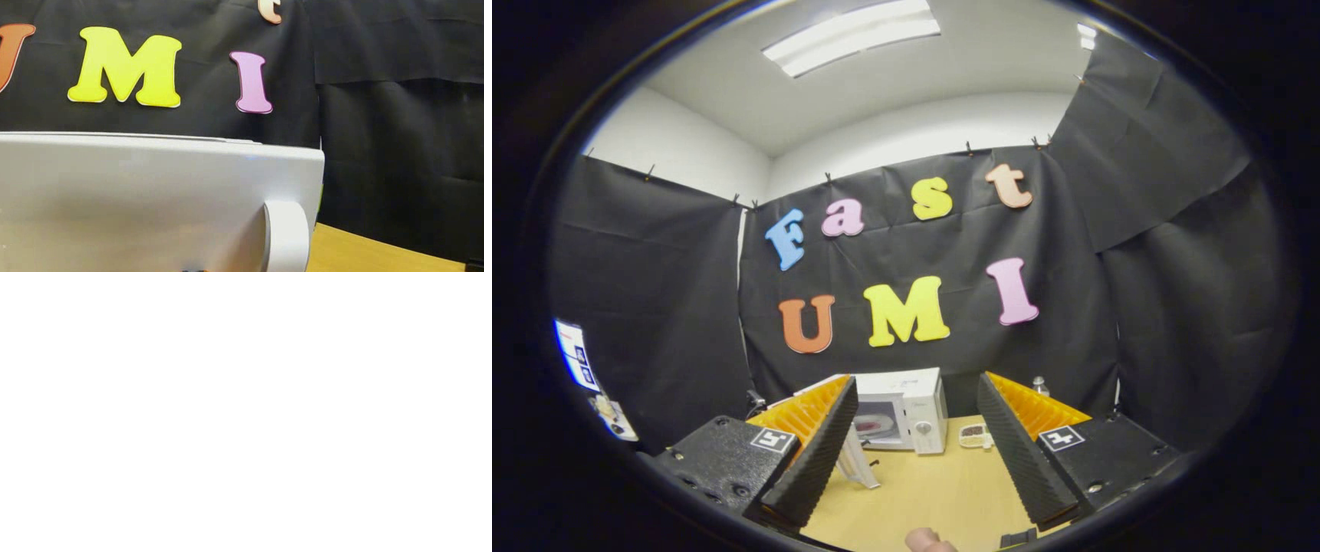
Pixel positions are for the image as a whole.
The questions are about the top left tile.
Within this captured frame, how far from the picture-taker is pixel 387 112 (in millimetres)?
953

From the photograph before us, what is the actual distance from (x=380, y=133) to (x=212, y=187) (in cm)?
104.9

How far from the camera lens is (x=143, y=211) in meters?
0.115

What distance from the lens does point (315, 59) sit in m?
1.180

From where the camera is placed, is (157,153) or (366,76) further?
(366,76)

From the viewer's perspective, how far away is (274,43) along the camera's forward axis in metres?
1.021

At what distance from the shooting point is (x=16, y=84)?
0.414 meters

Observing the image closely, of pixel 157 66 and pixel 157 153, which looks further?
pixel 157 66

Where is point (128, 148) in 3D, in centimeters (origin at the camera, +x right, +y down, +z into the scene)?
(-5.8, 0.6, 11.4)

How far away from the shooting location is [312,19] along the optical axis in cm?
120.5

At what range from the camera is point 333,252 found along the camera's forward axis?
1.461 feet

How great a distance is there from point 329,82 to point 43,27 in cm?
118.4

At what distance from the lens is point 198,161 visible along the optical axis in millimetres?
124

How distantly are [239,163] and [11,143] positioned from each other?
0.455ft

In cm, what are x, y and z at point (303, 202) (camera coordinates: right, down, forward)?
(4.0, 4.6, 14.4)

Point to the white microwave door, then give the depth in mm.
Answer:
(113, 219), 110 mm

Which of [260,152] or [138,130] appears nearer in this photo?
[260,152]

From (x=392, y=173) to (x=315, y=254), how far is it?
696 millimetres
